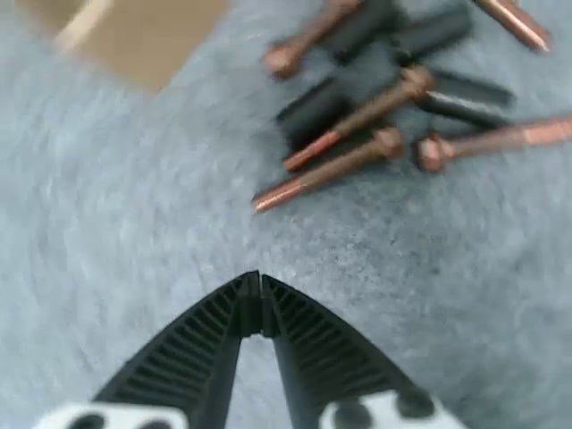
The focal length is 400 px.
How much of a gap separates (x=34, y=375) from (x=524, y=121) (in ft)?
0.942

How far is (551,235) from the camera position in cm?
18.7

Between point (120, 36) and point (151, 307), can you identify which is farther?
point (151, 307)

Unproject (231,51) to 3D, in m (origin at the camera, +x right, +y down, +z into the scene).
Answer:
(-0.027, -0.083, 0.206)

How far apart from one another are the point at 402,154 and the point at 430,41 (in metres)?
0.051

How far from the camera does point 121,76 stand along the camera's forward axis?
0.577ft

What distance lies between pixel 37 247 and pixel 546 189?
260 millimetres

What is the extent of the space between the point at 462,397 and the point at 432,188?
0.331 ft

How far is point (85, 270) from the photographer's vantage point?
0.219 meters

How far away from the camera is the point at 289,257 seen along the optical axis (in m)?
0.203

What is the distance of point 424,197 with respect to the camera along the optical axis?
19.4 cm

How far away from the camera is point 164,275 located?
0.699 feet

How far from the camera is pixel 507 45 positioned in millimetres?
189

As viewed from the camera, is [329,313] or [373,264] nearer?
[329,313]

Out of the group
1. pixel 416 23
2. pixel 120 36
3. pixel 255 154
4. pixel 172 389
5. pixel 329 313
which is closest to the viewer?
pixel 172 389

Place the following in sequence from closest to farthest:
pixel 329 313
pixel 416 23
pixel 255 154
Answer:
1. pixel 329 313
2. pixel 416 23
3. pixel 255 154

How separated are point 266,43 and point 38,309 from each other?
18.9cm

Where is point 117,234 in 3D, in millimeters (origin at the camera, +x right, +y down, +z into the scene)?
(-89, 11, 215)

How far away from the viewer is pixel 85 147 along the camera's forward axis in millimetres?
217

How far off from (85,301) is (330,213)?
0.461 feet

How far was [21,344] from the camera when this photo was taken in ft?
0.742

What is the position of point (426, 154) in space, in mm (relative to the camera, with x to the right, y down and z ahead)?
(63, -27, 178)

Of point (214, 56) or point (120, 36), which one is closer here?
point (120, 36)
